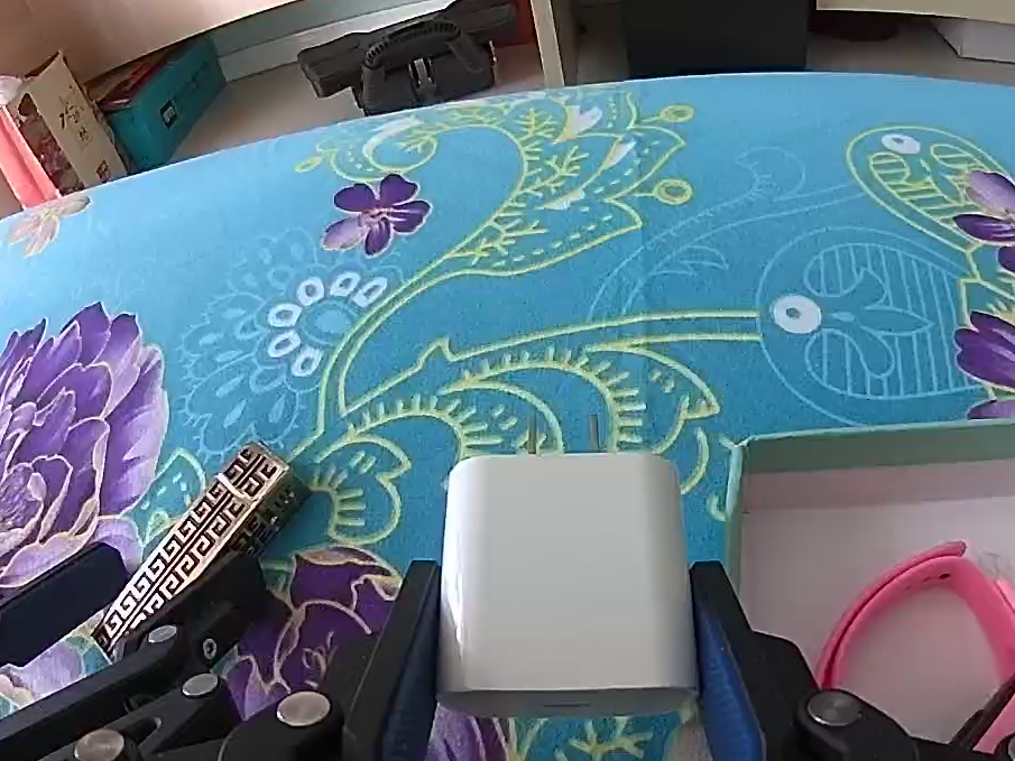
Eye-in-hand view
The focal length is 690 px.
To move the pink watch at (1000, 606) off the picture by the shortest route, should it be slid right or left?
Answer:
Right
If the image were rotated by two quarter turns, would the pink watch at (1000, 606) sit on the right or left?
Answer:
Left
